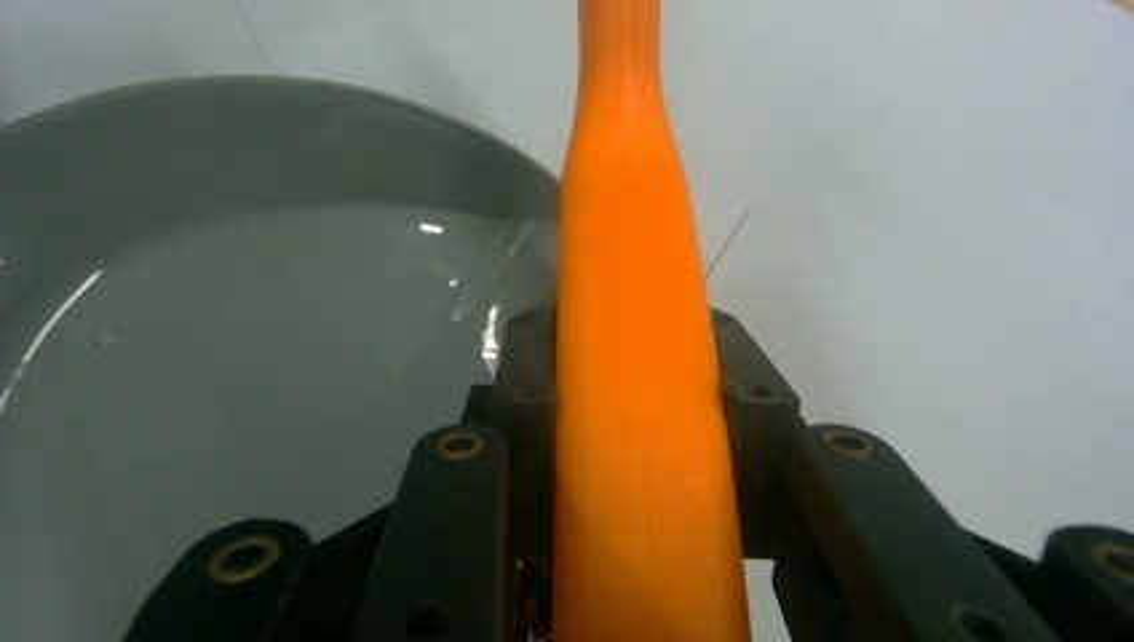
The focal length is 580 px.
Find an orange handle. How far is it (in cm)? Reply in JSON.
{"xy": [648, 530], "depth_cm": 7.2}
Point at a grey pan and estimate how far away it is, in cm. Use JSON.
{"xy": [276, 239], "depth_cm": 17.3}
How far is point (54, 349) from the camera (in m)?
0.156
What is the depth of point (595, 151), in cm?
11.0
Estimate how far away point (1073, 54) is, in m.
0.212
